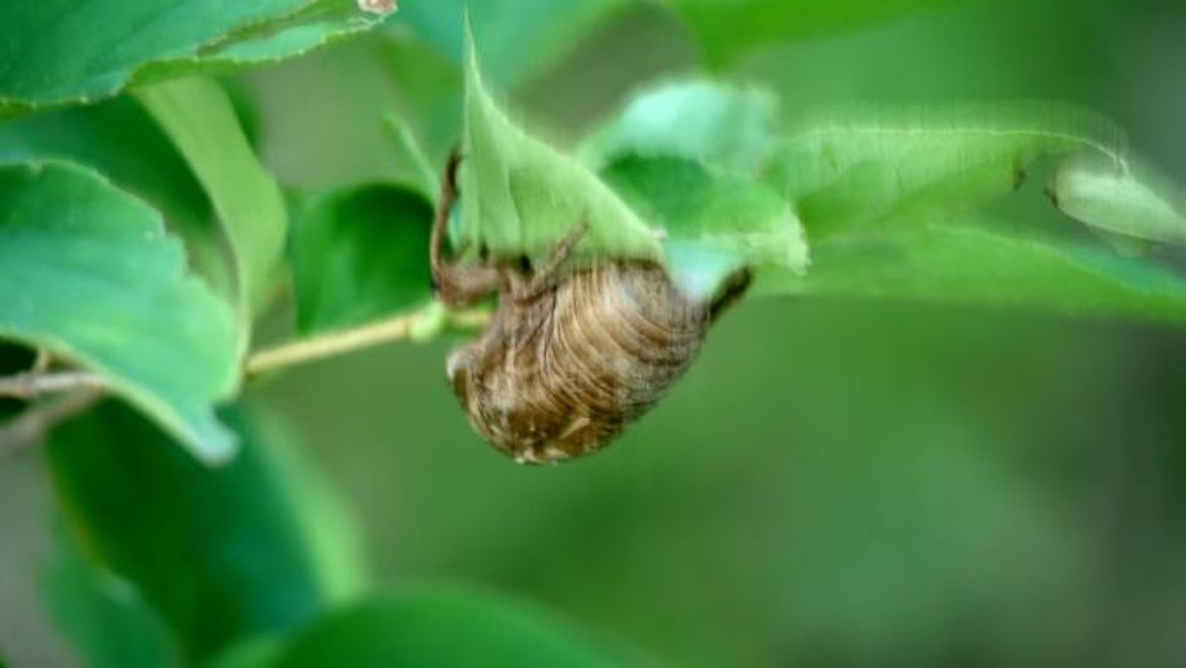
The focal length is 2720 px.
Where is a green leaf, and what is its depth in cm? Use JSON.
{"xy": [925, 160], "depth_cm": 22.3}
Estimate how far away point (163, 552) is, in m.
0.330
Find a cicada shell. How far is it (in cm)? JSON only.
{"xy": [569, 347], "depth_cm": 24.3}
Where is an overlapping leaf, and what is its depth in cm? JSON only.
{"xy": [228, 183], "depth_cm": 24.0}
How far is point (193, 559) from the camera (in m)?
0.332
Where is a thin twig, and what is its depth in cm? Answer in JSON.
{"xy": [351, 340], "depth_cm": 26.2}
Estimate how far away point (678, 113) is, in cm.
26.3
